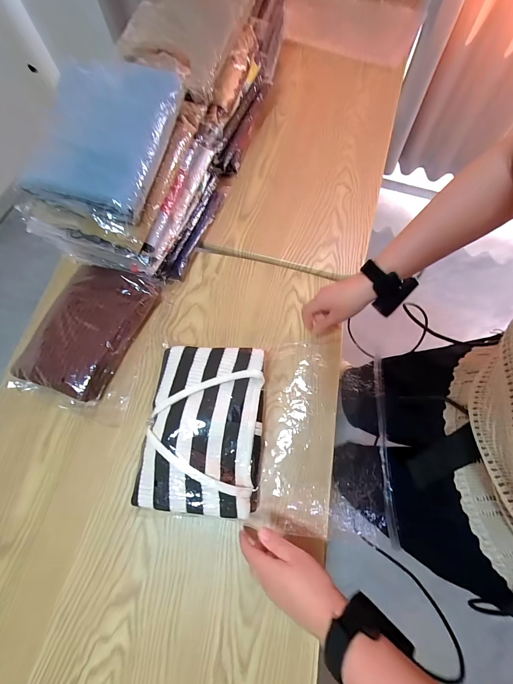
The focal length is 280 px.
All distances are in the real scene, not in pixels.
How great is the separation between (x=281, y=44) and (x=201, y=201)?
2.303 ft

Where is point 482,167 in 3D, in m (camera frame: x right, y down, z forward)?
(0.259, -0.200, 0.324)

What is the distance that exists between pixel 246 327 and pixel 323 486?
11.57 inches

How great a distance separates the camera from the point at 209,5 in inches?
19.14

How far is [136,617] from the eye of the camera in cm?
38.5

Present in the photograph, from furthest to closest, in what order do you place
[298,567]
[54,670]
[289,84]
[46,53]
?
1. [46,53]
2. [289,84]
3. [54,670]
4. [298,567]

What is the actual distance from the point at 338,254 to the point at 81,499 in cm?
62.2

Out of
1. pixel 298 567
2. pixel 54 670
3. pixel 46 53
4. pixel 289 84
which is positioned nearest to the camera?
pixel 298 567

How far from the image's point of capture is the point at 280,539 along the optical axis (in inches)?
13.86

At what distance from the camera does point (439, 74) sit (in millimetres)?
1067

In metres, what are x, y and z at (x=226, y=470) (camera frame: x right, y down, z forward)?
(-0.042, 0.180, 0.397)

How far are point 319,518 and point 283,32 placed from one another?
1215 millimetres

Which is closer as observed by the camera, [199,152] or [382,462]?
[382,462]

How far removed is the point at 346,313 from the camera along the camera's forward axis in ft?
1.45

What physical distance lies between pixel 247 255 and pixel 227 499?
1.466 ft

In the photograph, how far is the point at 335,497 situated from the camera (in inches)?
16.60

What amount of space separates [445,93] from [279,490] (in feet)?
5.29

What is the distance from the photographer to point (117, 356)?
0.50 metres

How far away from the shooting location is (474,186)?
0.33 m

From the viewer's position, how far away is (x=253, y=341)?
52.4 cm

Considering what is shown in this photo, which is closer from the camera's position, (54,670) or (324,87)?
(54,670)

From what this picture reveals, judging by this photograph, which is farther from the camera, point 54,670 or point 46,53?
point 46,53

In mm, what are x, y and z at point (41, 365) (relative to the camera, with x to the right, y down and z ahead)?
(-343, 38, 453)
